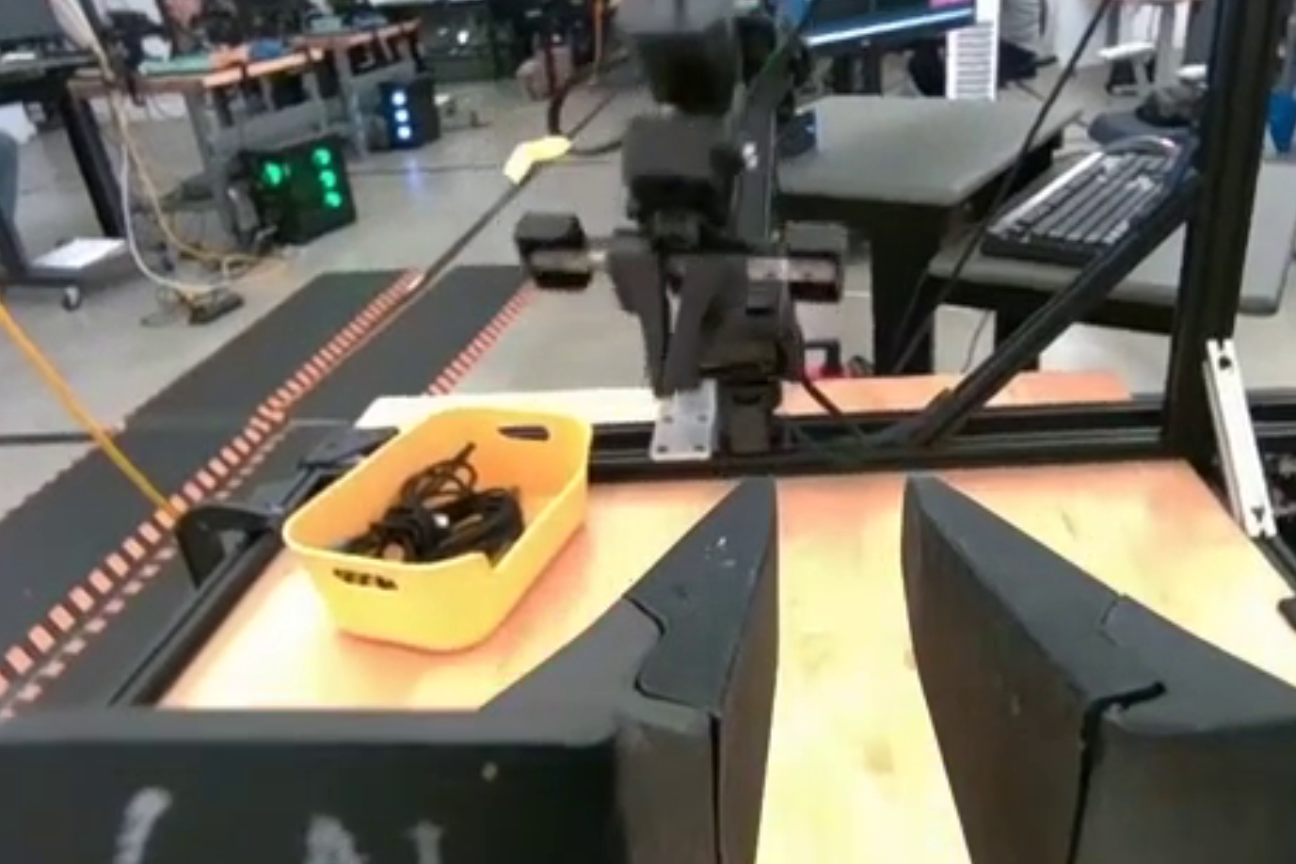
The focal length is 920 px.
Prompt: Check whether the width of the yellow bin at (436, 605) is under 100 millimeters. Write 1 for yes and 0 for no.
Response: 0

